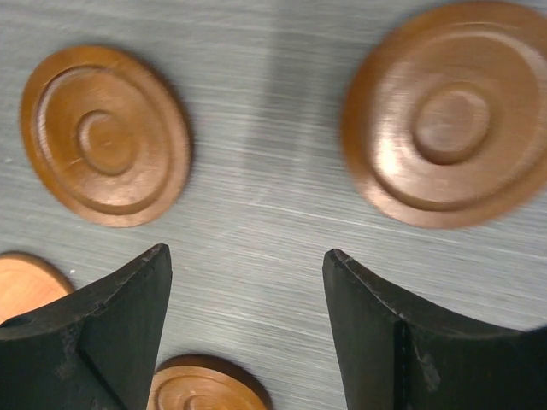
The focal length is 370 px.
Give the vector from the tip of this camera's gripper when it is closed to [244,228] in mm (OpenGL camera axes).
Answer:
(-8, 5, -87)

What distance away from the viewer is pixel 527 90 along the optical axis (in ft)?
0.576

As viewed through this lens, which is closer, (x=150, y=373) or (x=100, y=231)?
(x=150, y=373)

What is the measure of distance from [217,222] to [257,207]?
0.029m

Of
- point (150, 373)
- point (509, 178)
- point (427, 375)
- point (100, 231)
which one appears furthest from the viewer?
point (100, 231)

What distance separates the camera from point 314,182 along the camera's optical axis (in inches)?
8.54

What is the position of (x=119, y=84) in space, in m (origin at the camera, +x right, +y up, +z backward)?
(-0.086, 0.067, -0.202)

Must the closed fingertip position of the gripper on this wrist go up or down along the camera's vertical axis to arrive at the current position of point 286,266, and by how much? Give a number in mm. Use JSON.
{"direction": "down", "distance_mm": 21}

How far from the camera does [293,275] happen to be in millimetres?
244

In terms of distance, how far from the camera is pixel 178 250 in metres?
0.250

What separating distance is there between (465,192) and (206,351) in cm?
21.1

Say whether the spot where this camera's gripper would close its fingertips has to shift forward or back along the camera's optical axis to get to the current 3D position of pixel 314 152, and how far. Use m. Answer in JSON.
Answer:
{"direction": "forward", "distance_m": 0.061}

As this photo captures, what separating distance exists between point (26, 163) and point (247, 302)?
0.179m

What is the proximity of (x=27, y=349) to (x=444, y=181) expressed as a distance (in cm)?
19.3

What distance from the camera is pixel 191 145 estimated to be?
0.219 metres

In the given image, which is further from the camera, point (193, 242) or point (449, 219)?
point (193, 242)

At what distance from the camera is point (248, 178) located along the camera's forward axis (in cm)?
22.2

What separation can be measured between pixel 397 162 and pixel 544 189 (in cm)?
7.9

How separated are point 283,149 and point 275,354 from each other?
0.154 metres

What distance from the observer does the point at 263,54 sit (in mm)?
194

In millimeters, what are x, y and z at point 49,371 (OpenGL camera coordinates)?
(-37, -27, -58)

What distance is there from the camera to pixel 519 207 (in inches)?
7.62

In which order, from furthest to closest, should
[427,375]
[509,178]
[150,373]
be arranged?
[509,178]
[150,373]
[427,375]

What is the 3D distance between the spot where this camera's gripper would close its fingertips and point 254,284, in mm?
108

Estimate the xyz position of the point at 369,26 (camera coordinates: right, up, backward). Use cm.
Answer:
(4.6, 8.7, -18.2)

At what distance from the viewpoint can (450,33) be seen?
0.171 meters

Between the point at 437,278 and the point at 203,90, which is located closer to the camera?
the point at 203,90
